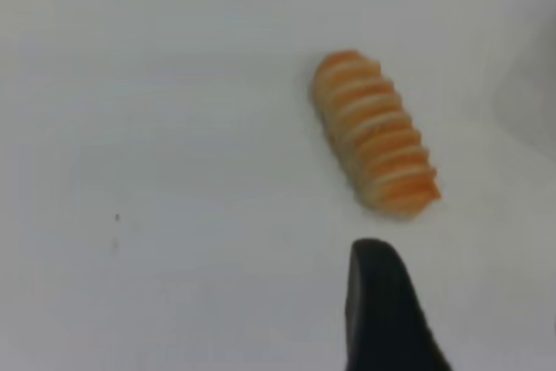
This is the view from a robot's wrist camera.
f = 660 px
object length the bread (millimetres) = 147
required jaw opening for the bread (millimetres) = 65
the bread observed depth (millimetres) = 505
